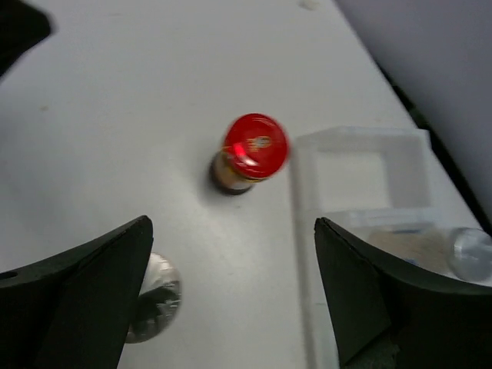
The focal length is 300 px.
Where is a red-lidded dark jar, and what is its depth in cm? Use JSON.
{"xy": [250, 154], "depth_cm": 29.1}
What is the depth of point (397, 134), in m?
0.416
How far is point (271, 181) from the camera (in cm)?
43.6
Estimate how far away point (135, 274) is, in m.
0.127
